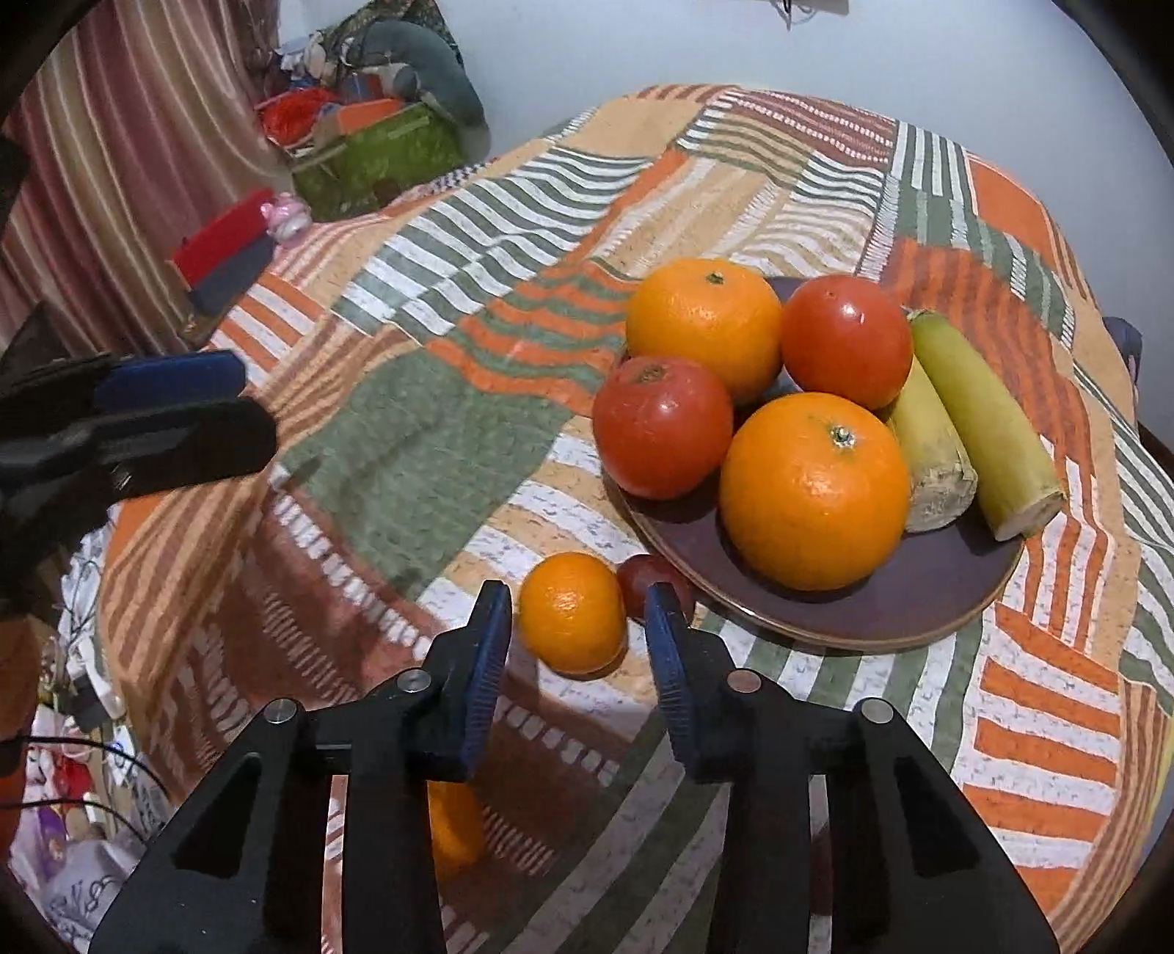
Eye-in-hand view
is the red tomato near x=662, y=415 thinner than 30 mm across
no
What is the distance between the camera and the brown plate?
117 mm
